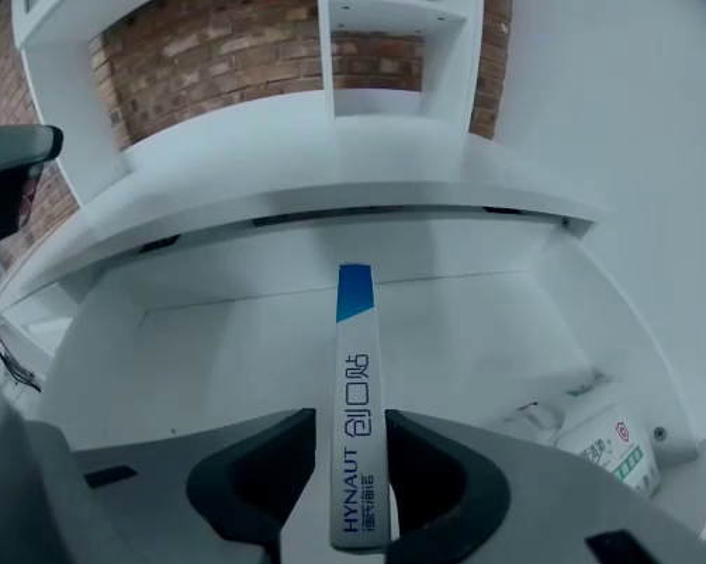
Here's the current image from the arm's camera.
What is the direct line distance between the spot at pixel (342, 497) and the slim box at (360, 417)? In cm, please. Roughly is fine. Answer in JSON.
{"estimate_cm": 3}
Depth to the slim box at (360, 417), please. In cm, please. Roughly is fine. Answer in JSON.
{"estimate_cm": 8}
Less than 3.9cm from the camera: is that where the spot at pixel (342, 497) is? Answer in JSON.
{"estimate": false}
